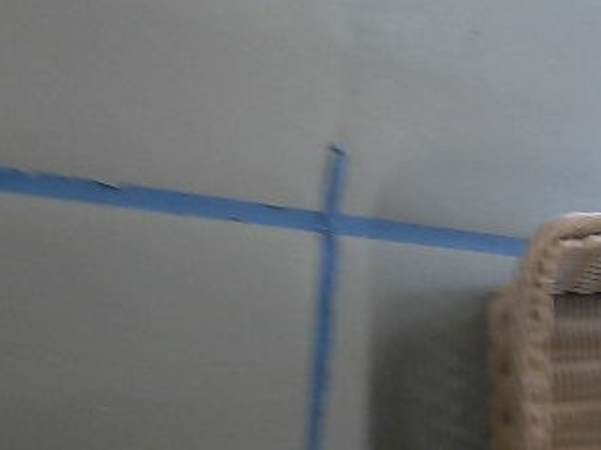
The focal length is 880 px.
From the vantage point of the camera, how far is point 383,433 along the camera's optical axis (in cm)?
39.6

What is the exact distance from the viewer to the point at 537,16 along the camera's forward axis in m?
0.475

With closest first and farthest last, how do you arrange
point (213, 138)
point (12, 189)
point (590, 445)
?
point (12, 189), point (213, 138), point (590, 445)

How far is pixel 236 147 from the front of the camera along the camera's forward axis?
38.7 cm

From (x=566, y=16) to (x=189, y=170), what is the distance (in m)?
0.242

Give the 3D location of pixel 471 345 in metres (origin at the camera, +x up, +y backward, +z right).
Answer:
(-0.059, -0.425, 0.084)

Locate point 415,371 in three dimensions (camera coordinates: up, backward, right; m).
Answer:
(-0.069, -0.408, 0.054)

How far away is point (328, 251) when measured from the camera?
399 mm

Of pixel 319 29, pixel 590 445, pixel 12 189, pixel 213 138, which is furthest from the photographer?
pixel 590 445

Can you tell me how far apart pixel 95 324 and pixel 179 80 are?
0.109 m

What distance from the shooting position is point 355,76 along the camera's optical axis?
1.370 ft

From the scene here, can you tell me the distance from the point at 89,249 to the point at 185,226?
4.1 centimetres

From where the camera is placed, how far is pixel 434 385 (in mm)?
412

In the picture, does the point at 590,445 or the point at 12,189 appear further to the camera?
the point at 590,445

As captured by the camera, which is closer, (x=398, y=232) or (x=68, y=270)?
(x=68, y=270)

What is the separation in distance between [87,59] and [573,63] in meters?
0.267

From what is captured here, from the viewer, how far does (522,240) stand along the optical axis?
0.450m

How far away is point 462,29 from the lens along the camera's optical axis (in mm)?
450

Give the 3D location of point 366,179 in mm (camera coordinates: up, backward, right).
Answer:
(21, -412, 31)

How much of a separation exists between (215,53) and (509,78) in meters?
0.164

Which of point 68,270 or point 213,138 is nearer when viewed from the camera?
point 68,270

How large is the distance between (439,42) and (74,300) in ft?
0.724

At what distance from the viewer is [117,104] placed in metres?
0.366
